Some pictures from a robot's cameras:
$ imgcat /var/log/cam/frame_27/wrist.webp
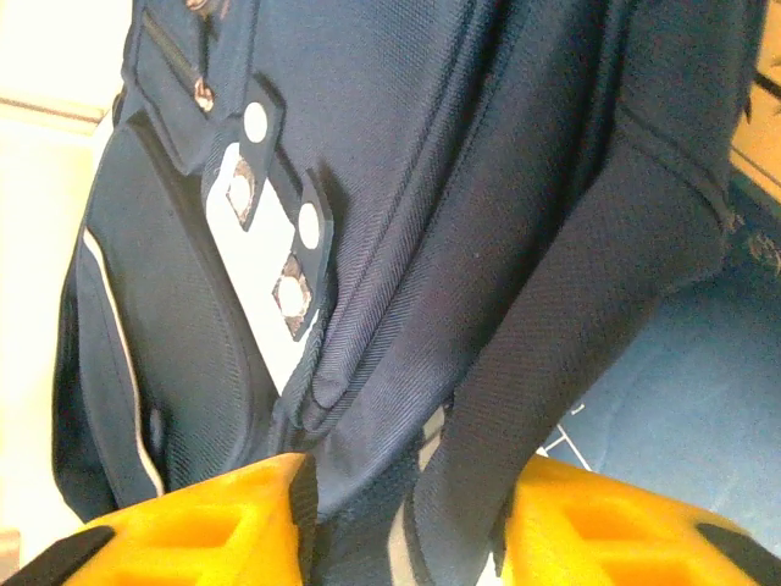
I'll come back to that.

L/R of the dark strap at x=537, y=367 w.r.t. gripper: right
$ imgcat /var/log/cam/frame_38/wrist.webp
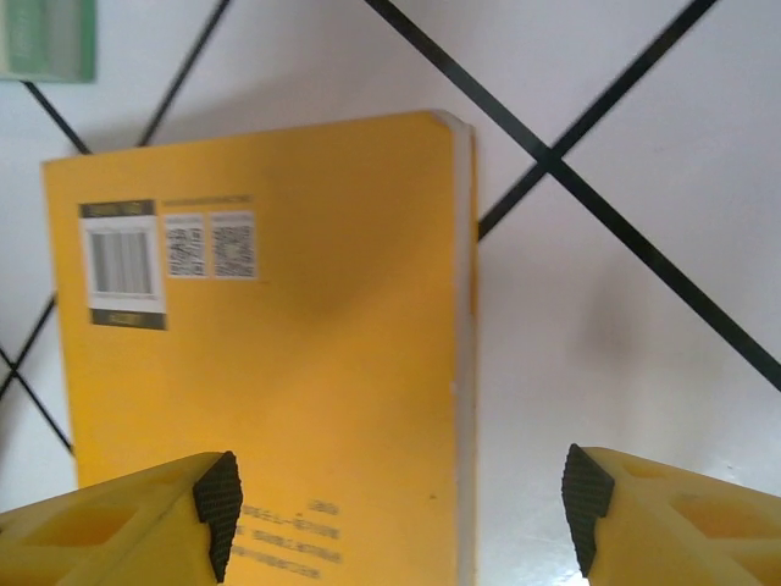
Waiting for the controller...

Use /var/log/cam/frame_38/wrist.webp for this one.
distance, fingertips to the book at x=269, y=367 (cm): 5
